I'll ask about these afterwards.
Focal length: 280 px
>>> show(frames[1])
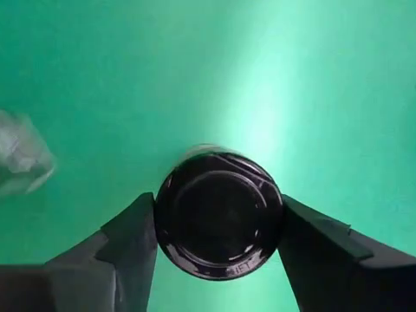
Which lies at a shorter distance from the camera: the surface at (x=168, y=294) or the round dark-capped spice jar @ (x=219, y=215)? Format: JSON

{"answer": "round dark-capped spice jar @ (x=219, y=215)"}

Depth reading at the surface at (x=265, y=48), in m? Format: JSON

{"answer_m": 0.251}

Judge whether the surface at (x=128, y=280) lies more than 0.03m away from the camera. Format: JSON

{"answer": true}

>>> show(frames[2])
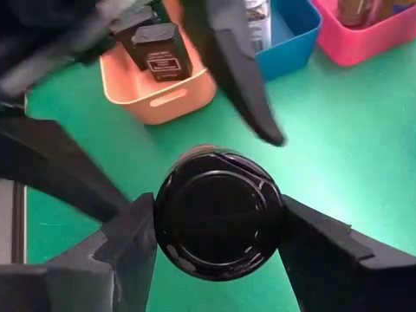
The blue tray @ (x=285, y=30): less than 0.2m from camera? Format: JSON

{"answer": false}

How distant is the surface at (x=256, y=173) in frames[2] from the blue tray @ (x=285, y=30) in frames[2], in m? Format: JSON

{"answer_m": 0.384}

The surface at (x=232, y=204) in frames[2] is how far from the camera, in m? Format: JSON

{"answer_m": 0.095}

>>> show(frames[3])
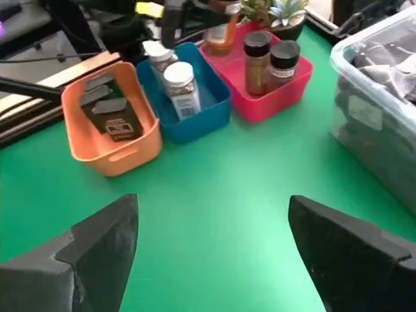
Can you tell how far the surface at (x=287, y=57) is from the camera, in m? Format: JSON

{"answer_m": 0.429}

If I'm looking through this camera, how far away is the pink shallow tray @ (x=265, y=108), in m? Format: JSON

{"answer_m": 0.477}

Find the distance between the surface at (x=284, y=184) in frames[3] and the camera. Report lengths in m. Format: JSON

{"answer_m": 0.433}

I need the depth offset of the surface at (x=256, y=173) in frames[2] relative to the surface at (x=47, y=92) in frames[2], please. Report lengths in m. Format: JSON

{"answer_m": -0.401}

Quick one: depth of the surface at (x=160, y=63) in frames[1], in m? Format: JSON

{"answer_m": 0.241}

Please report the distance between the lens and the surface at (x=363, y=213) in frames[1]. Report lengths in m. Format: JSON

{"answer_m": 0.261}

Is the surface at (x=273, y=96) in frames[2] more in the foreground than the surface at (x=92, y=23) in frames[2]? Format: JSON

{"answer": false}

